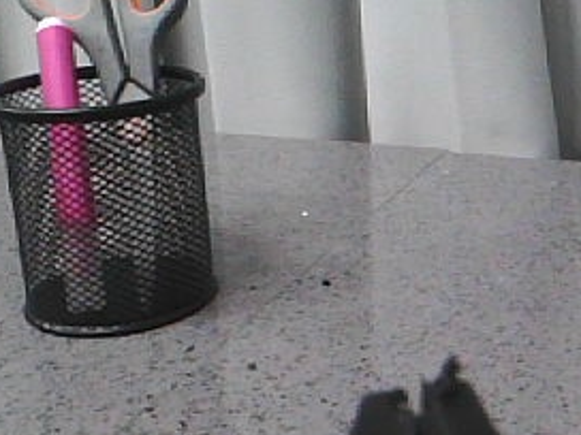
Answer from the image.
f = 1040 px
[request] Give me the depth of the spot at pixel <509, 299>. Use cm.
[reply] Its depth is about 45.5 cm.
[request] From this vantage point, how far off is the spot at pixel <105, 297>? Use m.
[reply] Close to 0.453 m.
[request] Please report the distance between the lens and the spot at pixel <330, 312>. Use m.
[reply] About 0.457 m from the camera.
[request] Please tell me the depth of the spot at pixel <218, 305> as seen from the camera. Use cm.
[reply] Approximately 46.9 cm.
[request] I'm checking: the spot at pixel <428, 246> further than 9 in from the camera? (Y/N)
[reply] Y
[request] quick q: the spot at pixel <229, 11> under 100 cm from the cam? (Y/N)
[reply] Y
